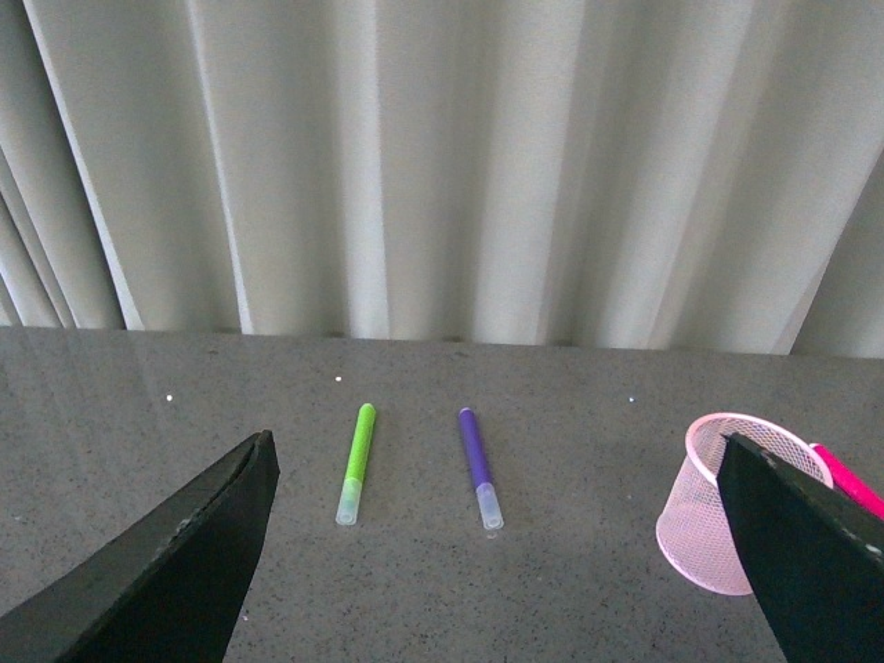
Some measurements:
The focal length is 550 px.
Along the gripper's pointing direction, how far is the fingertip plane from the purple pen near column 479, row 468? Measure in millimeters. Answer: 276 millimeters
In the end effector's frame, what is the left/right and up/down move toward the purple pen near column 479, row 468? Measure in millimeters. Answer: right: 24 millimeters and down: 262 millimeters
